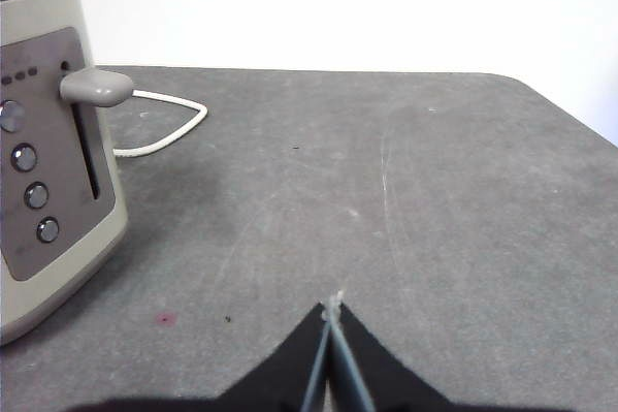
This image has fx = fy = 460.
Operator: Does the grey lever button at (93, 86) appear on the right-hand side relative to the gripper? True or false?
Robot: False.
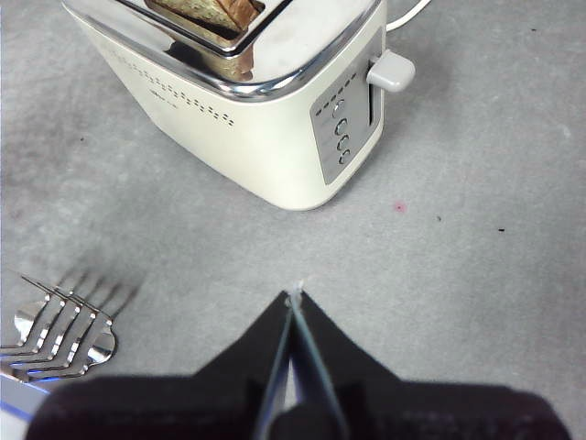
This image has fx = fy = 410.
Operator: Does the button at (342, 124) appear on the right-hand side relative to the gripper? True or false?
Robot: True.
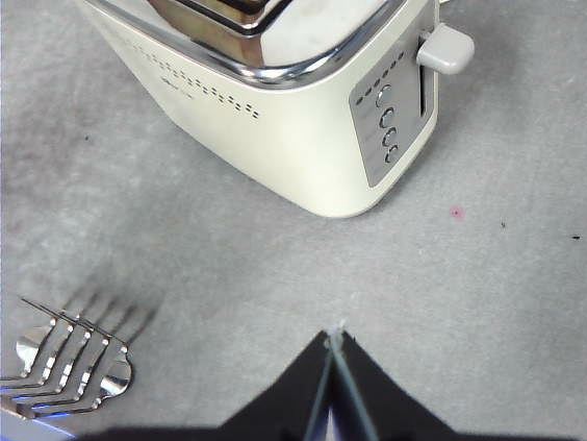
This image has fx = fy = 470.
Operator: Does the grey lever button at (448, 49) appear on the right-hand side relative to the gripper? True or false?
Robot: True.
